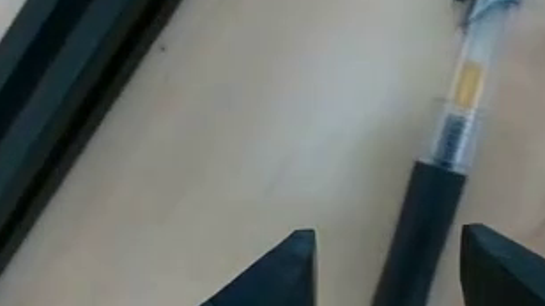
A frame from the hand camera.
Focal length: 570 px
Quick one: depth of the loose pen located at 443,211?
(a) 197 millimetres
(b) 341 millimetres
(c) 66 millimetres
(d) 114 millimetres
(d)

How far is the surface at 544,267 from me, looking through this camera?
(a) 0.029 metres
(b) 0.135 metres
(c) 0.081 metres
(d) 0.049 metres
(c)

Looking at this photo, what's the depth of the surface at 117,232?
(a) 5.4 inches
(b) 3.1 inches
(a)

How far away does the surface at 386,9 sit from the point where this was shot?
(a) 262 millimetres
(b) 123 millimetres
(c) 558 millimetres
(b)

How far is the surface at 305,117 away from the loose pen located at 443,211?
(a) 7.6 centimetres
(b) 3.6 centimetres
(b)

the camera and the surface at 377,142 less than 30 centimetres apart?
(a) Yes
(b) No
(a)

